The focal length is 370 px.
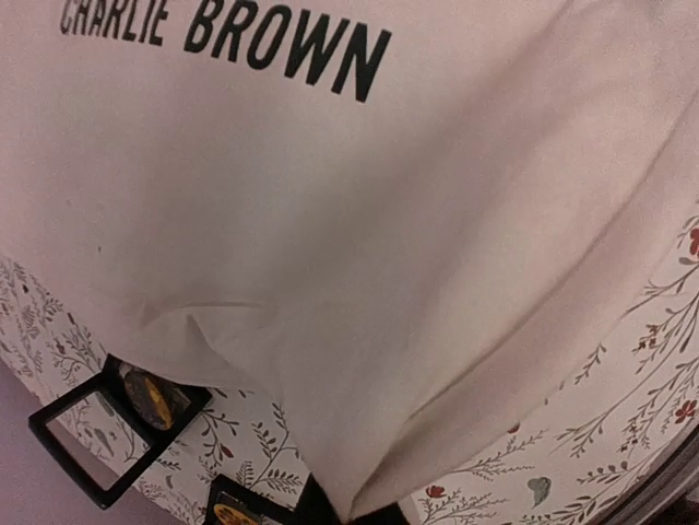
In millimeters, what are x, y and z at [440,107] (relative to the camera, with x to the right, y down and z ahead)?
(34, -54, 126)

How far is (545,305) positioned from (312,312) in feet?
0.31

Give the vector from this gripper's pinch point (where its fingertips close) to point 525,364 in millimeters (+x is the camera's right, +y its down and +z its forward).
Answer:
(66, -13, 30)

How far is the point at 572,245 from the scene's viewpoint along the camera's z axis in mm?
122

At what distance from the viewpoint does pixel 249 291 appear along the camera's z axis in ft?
0.56

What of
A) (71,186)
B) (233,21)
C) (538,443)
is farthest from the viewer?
(71,186)

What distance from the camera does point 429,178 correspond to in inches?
5.19

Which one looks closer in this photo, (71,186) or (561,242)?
(561,242)

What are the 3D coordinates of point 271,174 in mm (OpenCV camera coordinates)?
(-31, -34, 149)

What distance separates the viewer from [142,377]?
19.4 centimetres

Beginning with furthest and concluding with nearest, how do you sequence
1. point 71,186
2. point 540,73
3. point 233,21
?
1. point 71,186
2. point 233,21
3. point 540,73

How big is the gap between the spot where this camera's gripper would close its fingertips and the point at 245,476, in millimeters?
167

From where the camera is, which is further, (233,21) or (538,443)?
(538,443)

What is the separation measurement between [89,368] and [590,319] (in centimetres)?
32.1

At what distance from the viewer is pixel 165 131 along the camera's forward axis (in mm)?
153

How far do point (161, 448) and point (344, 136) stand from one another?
0.22 m

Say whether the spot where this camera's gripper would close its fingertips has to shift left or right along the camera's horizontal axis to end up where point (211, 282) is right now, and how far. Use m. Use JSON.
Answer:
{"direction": "left", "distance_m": 0.067}

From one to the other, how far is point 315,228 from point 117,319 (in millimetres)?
144

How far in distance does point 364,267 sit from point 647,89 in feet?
0.45

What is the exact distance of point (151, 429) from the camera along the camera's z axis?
0.21m

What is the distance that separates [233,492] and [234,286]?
15.6 cm

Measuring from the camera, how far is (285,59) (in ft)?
0.43

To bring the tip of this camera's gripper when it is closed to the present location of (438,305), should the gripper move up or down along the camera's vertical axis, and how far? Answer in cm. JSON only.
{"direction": "up", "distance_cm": 3.5}

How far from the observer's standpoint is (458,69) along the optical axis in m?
0.12

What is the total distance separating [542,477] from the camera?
0.513ft

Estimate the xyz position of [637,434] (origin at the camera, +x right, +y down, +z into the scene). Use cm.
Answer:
(15.0, 9.2, 13.6)

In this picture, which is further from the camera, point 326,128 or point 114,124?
point 114,124
